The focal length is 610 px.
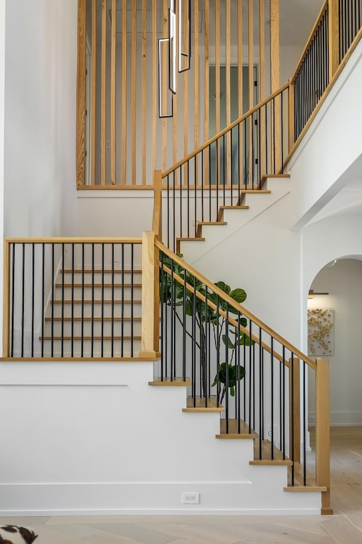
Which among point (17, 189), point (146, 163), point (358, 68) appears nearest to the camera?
point (358, 68)

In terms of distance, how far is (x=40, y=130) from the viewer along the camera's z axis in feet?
18.7

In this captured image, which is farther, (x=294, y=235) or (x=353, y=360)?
(x=353, y=360)

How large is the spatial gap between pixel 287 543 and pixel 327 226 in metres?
4.39

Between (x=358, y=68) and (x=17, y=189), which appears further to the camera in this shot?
(x=17, y=189)

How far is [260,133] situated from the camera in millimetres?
7554

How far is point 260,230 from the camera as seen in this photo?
706cm

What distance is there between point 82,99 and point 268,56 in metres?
2.81

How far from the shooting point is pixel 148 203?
777cm

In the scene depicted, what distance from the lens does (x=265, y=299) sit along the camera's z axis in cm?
706

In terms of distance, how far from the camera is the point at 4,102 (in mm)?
4661

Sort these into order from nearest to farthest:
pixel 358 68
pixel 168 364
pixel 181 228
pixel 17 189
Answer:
pixel 358 68 → pixel 17 189 → pixel 168 364 → pixel 181 228

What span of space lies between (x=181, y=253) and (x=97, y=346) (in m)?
1.81

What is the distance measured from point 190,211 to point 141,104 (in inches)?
75.2

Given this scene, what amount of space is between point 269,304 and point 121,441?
304 cm

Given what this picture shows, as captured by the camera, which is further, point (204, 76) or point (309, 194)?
point (204, 76)

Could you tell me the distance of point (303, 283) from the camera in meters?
7.15

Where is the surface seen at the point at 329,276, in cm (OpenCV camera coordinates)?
(239, 7, 984)

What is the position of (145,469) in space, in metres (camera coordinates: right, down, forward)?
(-0.26, 1.48, 4.56)

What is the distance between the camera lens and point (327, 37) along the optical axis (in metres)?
5.13

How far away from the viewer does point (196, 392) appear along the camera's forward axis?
600cm

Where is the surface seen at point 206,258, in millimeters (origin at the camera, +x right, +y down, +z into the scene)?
(291, -157, 7031)

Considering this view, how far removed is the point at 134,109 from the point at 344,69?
3.99m
